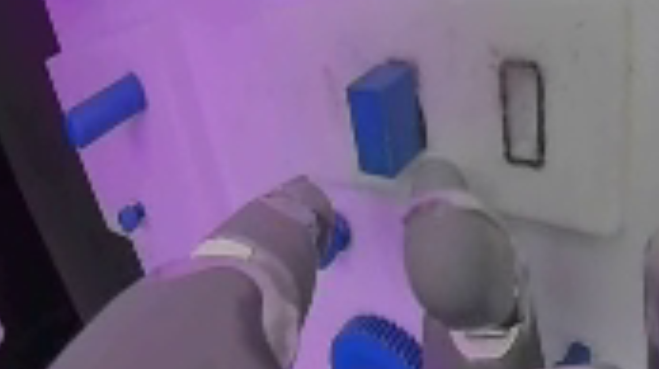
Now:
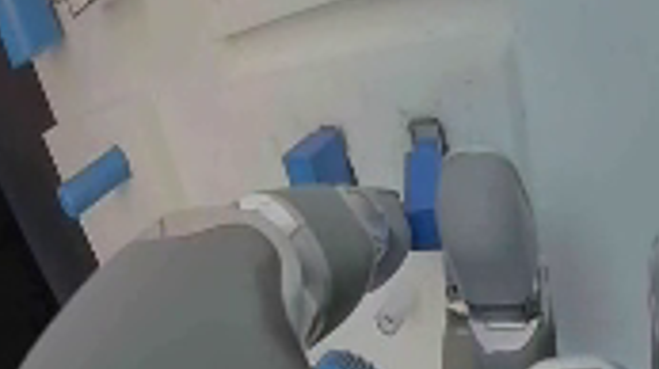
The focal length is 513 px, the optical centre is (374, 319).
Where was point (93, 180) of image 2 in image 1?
[100, 110]
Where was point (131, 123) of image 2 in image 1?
[151, 47]
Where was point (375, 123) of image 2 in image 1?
[458, 61]
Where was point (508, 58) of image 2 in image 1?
[625, 7]
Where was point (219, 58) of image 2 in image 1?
out of view
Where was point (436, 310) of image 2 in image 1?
hidden
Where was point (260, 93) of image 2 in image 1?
[317, 17]
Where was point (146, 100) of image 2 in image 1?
[171, 23]
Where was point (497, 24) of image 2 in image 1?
out of view
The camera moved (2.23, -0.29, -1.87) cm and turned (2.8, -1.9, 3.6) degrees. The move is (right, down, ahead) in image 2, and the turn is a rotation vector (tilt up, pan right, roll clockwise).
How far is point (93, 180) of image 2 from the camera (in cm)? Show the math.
Match in image 1: (100, 110)
Lens distortion: too large to triangulate
Depth ~ 22.5 cm
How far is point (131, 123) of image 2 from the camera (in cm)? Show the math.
Match in image 1: (151, 47)
Lens distortion: too large to triangulate
Depth ~ 22.1 cm
